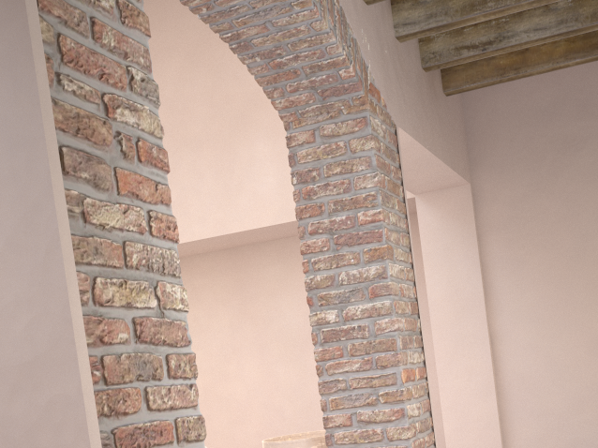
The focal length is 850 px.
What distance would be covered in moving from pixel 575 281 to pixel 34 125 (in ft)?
15.1

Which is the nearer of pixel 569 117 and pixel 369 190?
pixel 369 190

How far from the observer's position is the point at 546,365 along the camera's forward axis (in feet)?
18.3

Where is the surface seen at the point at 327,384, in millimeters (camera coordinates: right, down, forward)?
(125, 704, 3713)

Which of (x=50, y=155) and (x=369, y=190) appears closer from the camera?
(x=50, y=155)

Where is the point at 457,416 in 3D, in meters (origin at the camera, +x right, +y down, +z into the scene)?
(1.09, 1.31, 5.69)

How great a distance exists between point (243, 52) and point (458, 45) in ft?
5.57

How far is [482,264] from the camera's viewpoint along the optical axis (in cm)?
583

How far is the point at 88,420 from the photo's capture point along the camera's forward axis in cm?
156

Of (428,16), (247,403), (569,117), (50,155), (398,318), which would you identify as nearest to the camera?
(50,155)

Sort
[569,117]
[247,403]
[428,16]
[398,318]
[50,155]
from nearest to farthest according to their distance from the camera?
[50,155] → [398,318] → [428,16] → [569,117] → [247,403]

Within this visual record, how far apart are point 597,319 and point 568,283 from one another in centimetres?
30

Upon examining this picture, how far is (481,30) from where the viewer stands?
4809 millimetres

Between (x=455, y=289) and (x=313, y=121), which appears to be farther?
(x=455, y=289)

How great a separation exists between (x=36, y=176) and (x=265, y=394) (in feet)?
18.5

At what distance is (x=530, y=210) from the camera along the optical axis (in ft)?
18.9

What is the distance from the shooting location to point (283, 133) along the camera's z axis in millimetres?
6495

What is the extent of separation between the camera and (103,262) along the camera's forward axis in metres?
1.73

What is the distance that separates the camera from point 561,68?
5244 mm

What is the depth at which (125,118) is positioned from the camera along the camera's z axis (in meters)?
1.92

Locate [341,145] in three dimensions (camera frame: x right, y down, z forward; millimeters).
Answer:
(186, -323, 3808)

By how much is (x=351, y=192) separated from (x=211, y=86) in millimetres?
3227

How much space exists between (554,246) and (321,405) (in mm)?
2600
